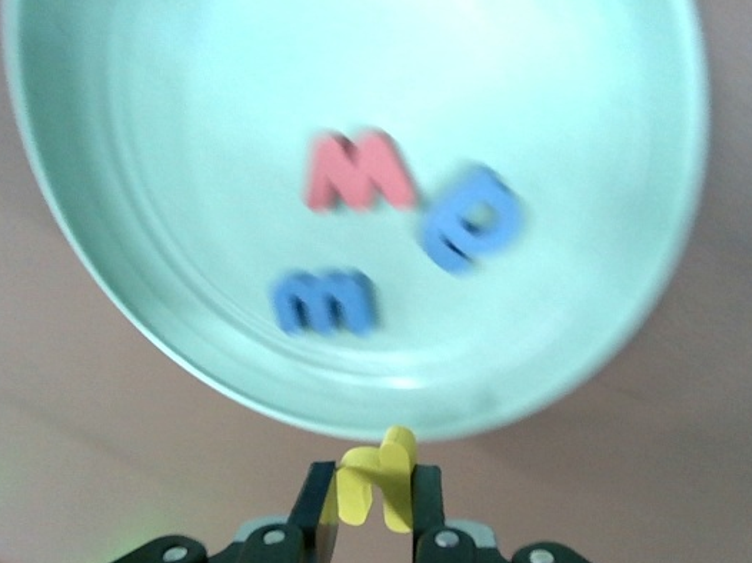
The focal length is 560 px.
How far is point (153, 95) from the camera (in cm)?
18.1
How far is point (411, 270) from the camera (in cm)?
19.4
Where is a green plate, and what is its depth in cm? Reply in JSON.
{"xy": [160, 127], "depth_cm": 18.6}
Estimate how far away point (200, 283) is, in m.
0.212
